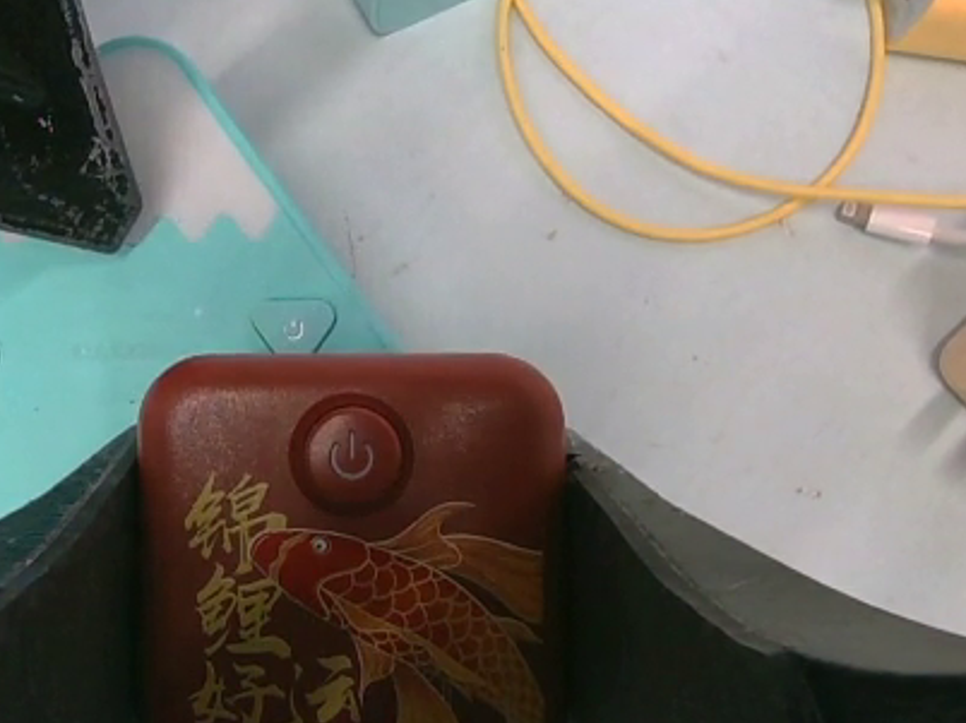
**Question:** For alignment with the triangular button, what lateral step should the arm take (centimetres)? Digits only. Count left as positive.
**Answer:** 1.2

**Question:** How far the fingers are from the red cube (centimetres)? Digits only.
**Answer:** 2.4

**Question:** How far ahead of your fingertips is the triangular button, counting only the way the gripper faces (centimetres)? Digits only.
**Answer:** 3.9

